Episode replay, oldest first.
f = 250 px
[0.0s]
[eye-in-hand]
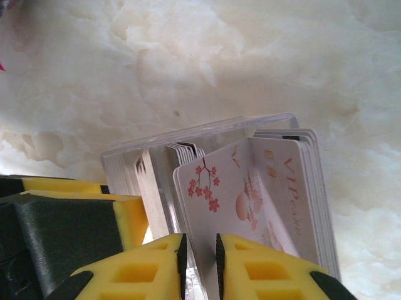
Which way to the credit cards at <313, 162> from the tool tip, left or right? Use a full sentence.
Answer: Relative to the end effector, the credit cards at <313, 162> falls on the right.
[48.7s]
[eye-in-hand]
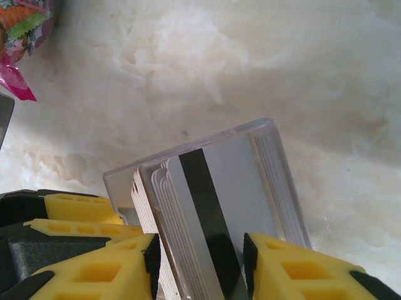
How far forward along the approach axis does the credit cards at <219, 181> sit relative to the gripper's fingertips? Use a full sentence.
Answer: Moving straight along its axis, the tool tip reaches the level of the credit cards at <219, 181> after 2.1 cm.
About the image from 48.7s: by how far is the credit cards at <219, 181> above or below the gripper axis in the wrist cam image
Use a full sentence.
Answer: The TCP, moving up or down in the tool frame to center on the credit cards at <219, 181>, needs to go 1.5 cm up.
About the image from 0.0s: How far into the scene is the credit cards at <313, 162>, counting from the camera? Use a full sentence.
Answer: Looking through the camera, the credit cards at <313, 162> are about 8.2 cm away.
